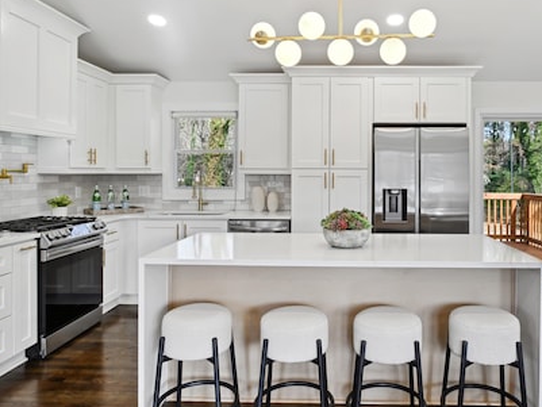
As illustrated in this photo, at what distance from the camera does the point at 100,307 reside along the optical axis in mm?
4438

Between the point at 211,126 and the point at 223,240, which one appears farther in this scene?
the point at 211,126

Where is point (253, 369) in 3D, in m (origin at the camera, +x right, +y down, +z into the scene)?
(-0.09, 0.95, 2.86)

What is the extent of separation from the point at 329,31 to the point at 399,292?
2.50 meters

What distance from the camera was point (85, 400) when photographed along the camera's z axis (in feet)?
9.81

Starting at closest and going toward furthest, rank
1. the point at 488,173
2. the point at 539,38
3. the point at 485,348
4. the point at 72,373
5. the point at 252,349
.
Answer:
the point at 485,348 → the point at 252,349 → the point at 72,373 → the point at 539,38 → the point at 488,173

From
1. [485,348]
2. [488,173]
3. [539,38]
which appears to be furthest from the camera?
[488,173]

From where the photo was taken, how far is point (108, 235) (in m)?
4.63

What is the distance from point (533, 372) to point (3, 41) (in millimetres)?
3970

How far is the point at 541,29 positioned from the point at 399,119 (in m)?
1.51

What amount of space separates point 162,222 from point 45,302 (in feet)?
4.70

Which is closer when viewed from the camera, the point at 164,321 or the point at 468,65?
the point at 164,321

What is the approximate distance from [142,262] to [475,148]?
393cm

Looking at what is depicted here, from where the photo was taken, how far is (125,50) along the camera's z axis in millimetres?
4915

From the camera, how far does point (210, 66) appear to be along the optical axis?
16.8 ft

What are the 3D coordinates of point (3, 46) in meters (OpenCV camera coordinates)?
(-1.85, -1.11, 3.57)

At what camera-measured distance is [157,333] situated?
276 cm

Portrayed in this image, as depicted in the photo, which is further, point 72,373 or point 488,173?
point 488,173

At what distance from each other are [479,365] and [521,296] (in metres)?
0.48

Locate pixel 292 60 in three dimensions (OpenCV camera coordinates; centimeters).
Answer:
(12, -76, 249)

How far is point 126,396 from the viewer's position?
118 inches

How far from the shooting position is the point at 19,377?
3380 millimetres

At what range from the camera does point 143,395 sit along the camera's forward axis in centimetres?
259
